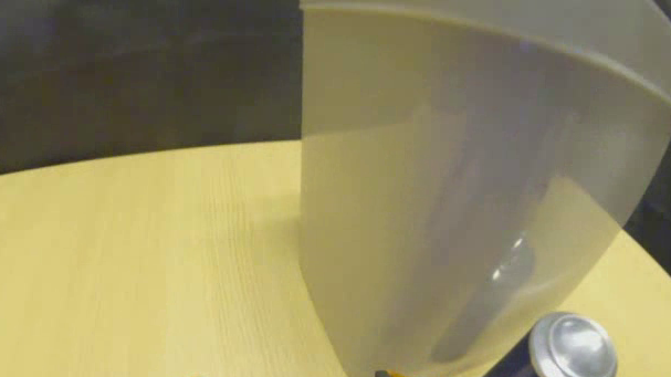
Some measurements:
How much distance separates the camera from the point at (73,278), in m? It's about 0.266m away.
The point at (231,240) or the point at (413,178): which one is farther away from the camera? The point at (231,240).
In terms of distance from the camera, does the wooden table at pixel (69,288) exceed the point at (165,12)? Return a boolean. false
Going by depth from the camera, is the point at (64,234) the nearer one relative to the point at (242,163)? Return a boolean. true
